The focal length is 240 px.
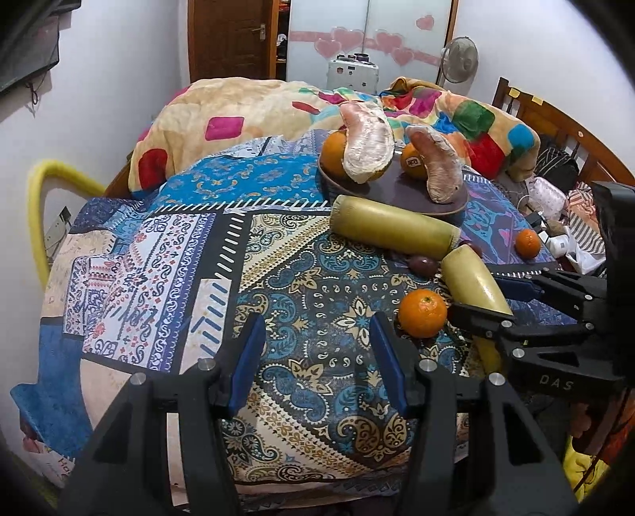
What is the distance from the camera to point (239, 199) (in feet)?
0.81

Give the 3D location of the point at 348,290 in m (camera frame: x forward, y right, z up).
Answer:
(0.178, 0.022, -0.025)

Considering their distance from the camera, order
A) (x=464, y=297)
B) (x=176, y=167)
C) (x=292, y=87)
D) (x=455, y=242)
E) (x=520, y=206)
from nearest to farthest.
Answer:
(x=464, y=297)
(x=455, y=242)
(x=176, y=167)
(x=520, y=206)
(x=292, y=87)

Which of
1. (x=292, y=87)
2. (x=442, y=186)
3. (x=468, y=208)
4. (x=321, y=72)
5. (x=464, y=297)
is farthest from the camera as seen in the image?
(x=321, y=72)

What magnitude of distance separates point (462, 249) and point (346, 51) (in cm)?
207.9

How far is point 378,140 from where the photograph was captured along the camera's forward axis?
219 mm

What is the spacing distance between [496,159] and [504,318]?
0.66 metres

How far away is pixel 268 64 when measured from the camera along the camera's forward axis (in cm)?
147.3

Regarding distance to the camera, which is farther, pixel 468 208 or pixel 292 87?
pixel 292 87

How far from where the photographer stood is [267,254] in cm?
19.8

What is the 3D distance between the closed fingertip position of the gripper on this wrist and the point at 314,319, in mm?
30

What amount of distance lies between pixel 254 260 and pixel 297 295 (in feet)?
0.16

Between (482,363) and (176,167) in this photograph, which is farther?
(176,167)

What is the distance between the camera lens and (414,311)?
141 millimetres

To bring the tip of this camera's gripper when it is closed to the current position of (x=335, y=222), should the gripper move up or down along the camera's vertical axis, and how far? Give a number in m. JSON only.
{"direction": "up", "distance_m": 0.063}

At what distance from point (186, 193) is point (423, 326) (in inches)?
11.05

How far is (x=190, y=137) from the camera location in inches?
19.26

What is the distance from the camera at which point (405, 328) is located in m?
0.15

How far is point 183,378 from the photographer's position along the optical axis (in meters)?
0.06

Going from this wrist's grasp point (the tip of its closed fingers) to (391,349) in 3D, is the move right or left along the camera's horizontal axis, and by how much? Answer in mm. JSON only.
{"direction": "right", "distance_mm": 28}

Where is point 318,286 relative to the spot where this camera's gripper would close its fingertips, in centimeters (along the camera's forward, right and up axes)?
(4.9, 0.0, 1.2)

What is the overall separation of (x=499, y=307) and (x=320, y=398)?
0.432 feet

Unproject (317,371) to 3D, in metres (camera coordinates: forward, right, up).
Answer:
(0.133, 0.000, -0.068)

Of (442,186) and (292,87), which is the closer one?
(442,186)

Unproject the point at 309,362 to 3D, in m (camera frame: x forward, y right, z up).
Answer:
(0.138, -0.005, -0.064)

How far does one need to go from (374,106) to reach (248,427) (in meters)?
0.32

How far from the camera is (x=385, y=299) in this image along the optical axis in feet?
0.57
